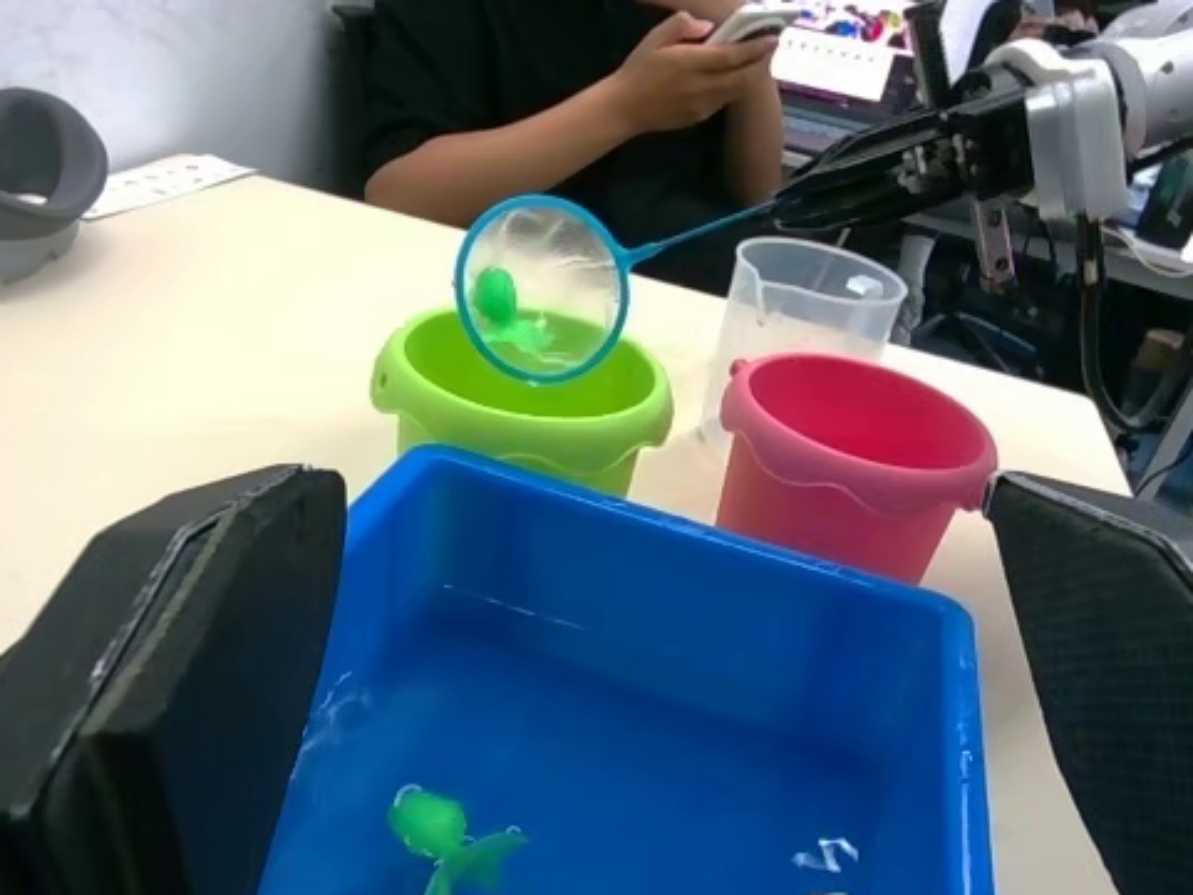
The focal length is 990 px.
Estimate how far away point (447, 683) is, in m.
0.342
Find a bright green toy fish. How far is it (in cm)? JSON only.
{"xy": [425, 819], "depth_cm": 26.4}
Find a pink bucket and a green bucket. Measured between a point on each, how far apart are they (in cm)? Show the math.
Pink bucket: pixel (899, 482), depth ~ 36.9 cm
Green bucket: pixel (579, 432), depth ~ 35.7 cm
Offset across the image ~ 12.1 cm
Depth offset = 36.9 - 35.7 = 1.2 cm
Distance = sqrt(offset across the image**2 + depth offset**2) = sqrt(12.1**2 + 1.2**2) = 12.2 cm
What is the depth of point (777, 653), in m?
0.326
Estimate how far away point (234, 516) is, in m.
0.074
